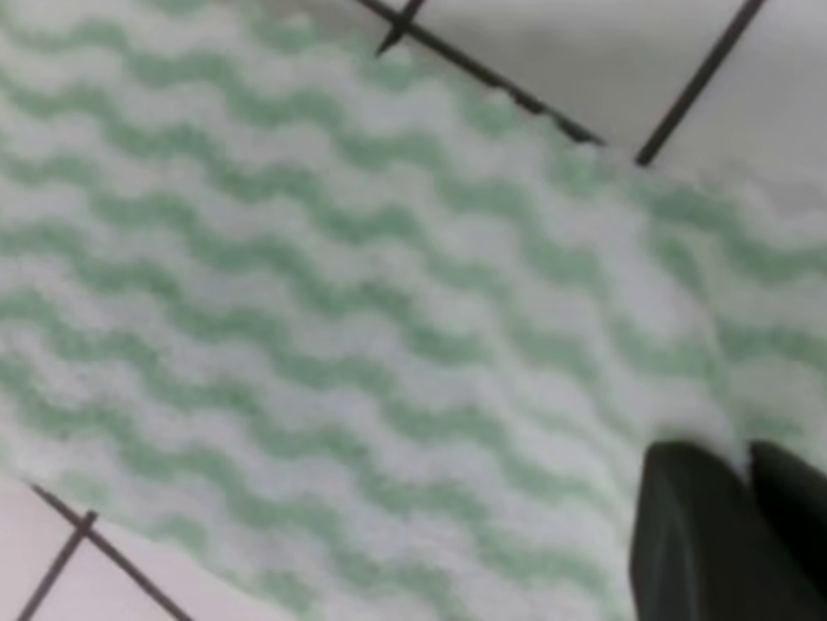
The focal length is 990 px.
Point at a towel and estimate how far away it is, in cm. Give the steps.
Position in the image: (252, 283)
Edge pixels: (214, 570), (408, 56)
Apparent size = sqrt((408 - 214)**2 + (570 - 56)**2) = 549 px
True size ~ 9.6 cm
Depth = focal length * true size / apparent size = 990 * 9.6 / 549 = 17.3 cm
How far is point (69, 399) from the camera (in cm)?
18.0
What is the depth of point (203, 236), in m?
0.174
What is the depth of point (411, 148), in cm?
16.5
